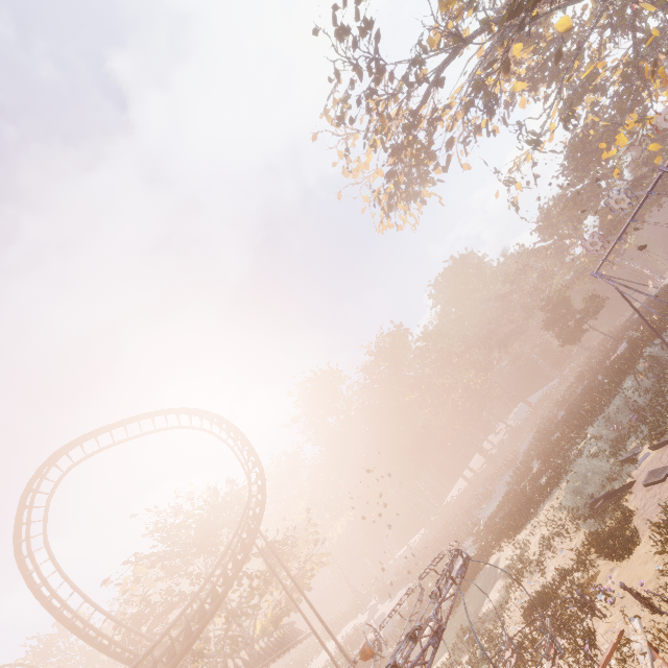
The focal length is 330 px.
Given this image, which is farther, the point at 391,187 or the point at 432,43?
the point at 391,187

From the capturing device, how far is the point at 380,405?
71.1 meters

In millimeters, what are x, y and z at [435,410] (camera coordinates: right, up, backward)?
(22337, -16839, -73312)

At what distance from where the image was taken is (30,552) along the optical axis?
17.9 m

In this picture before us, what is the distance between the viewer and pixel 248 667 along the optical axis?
2419 centimetres

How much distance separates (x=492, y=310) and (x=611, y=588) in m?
60.1

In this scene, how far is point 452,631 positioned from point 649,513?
13.9m

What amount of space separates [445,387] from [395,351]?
45.0ft

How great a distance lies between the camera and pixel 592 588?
33.2ft

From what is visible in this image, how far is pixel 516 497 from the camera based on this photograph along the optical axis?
92.2 feet

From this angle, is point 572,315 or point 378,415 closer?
point 572,315

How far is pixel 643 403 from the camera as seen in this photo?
63.7 feet

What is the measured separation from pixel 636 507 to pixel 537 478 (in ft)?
48.3

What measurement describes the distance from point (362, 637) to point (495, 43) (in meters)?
55.5

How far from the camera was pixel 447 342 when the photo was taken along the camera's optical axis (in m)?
78.3

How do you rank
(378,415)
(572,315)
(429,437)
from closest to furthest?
(572,315) < (429,437) < (378,415)

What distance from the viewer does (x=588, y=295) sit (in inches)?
1569

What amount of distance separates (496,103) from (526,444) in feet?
171

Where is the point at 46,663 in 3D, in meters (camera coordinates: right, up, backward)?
(-44.39, -50.84, -51.56)

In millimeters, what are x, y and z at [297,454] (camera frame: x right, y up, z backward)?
(-6988, -23393, -64812)

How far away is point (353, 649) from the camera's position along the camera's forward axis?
117 ft

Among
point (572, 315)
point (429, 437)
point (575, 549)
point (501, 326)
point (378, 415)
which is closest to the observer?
point (575, 549)

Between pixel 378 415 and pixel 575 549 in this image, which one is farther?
pixel 378 415
